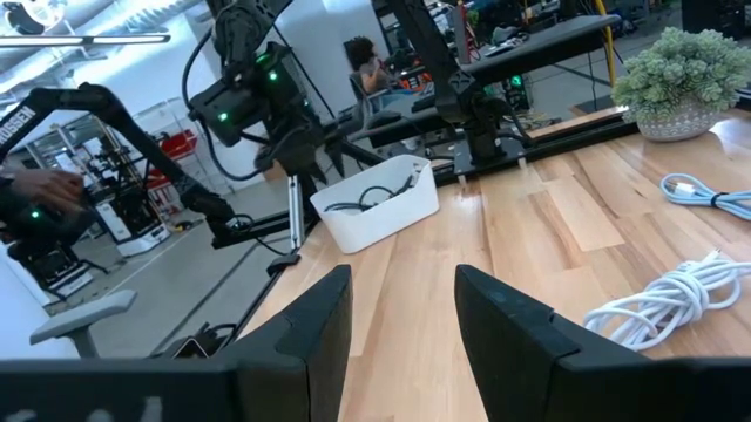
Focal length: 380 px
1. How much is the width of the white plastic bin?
18.1 cm.
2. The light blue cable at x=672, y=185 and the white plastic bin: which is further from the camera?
The white plastic bin.
